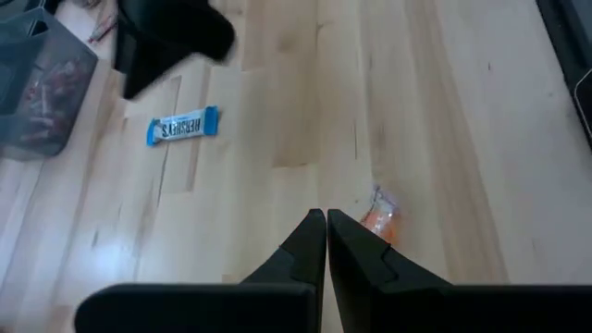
> Taking depth into account, what's the distance between the spot at pixel (x=571, y=117) and the spot at pixel (x=244, y=174)? Use centimeters. Number only.
25.5
> In this picture, how far from the camera is the spot at pixel (x=571, y=117)? Use centimeters. Number only.
20.2
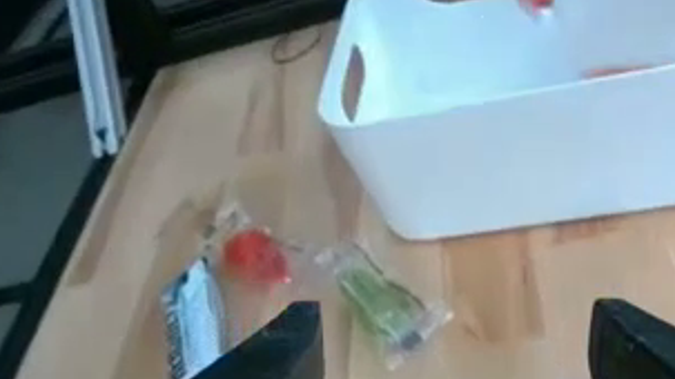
> Taking depth into account, what's the distance between the spot at pixel (x=308, y=175) and the spot at pixel (x=344, y=172)? Use centimeters. Number only.
2.4
> In this picture, how far from the camera is the spot at pixel (x=143, y=96)? Use centimeters. Number only.
58.9
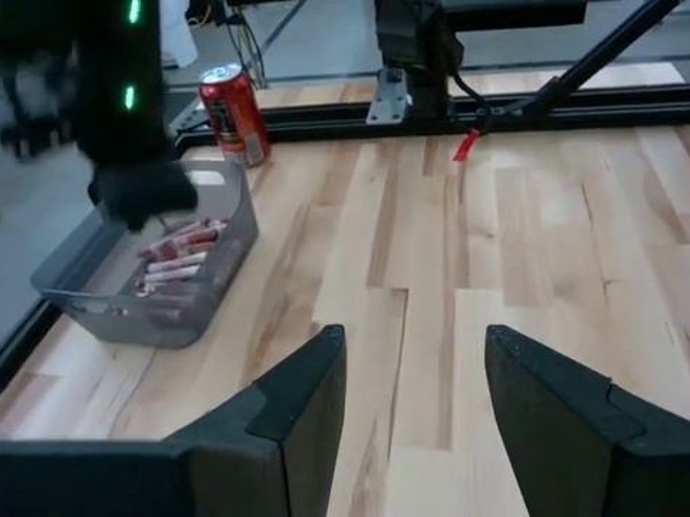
> Taking depth into account, what's the distance between the spot at pixel (x=318, y=88) and the spot at pixel (x=373, y=384)? Use centimeters. Number only.
55.9
> In this picture, how far from the camera is the spot at pixel (x=373, y=384)? Use centimeters. Number only.
37.7
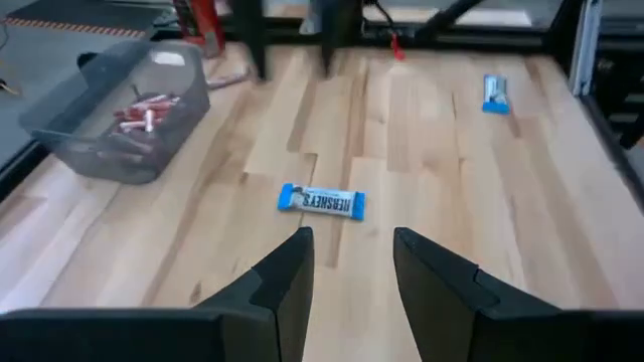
> Taking depth into account, what's the distance between the spot at pixel (x=17, y=111) and the spot at pixel (x=72, y=184)? Use centimeters. Number only.
226.3
> In this picture, how far from the camera is the spot at pixel (x=17, y=111)? Use centimeters. Number only.
197.2
